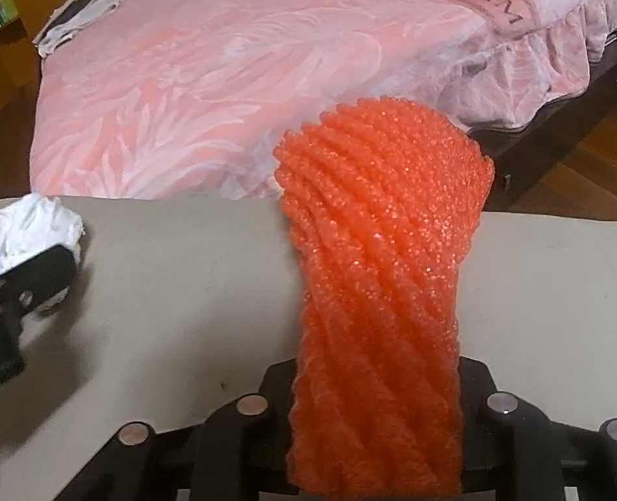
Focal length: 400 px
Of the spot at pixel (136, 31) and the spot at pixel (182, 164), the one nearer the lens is the spot at pixel (182, 164).
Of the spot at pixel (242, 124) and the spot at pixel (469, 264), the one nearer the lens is the spot at pixel (469, 264).
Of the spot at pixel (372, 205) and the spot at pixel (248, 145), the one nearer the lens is the spot at pixel (372, 205).
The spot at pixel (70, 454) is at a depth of 12.3 cm.
